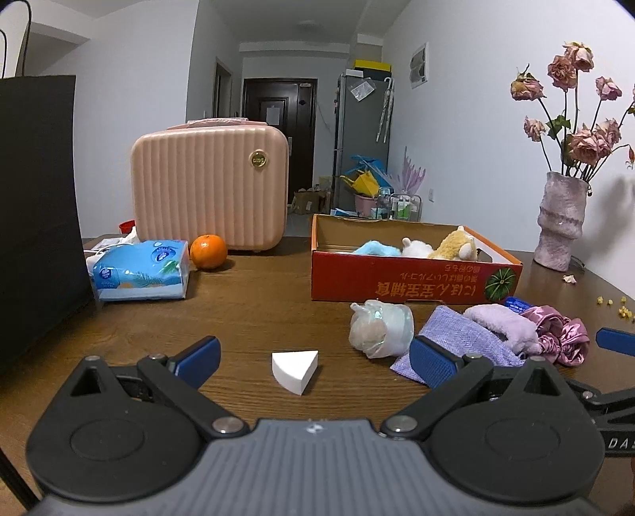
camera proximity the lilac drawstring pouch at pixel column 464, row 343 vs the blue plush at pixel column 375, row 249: the lilac drawstring pouch
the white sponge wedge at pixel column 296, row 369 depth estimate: 24 cm
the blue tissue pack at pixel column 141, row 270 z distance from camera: 34 cm
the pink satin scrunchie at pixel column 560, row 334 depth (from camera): 25 cm
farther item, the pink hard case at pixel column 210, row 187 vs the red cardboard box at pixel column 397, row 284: the pink hard case
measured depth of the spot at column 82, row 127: 211 cm
